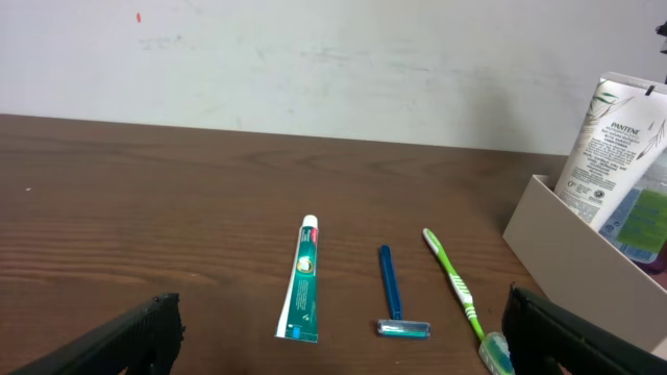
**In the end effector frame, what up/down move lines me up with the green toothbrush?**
Down 15.9 centimeters

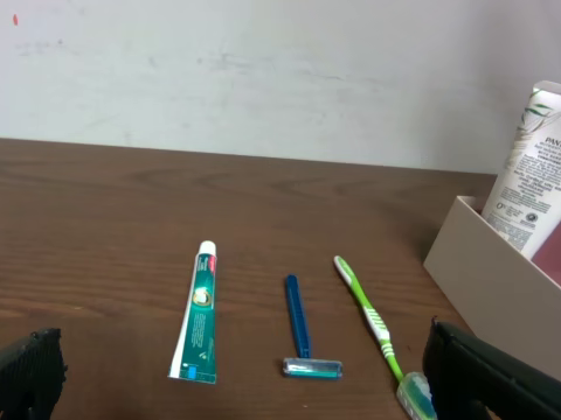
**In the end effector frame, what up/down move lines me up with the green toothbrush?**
Down 15.9 centimeters

